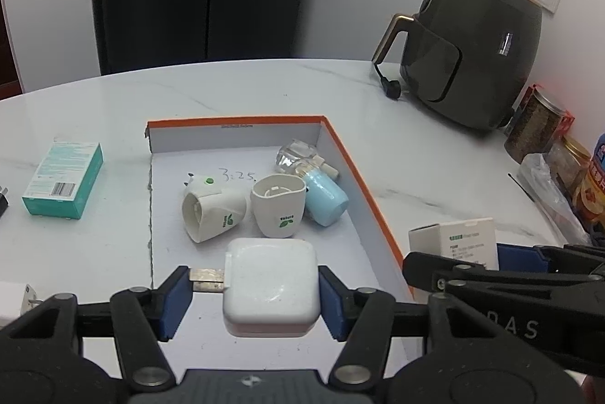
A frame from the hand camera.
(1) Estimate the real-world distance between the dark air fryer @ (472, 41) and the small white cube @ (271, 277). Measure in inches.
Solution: 22.6 inches
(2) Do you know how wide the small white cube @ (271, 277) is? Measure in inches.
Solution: 1.5 inches
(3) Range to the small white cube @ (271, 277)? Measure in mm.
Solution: 135 millimetres
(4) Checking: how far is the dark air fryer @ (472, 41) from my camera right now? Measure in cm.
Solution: 45.7 centimetres
